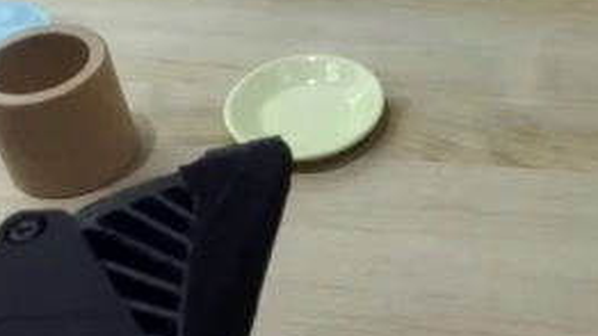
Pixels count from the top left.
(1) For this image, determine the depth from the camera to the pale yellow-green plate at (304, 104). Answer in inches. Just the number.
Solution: 17.3
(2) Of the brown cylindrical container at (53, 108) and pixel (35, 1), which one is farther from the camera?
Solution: pixel (35, 1)
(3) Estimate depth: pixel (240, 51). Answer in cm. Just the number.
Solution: 48.5
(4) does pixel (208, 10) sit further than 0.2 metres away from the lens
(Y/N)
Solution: Y
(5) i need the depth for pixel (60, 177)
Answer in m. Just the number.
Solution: 0.408
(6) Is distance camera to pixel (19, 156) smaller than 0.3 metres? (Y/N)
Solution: N
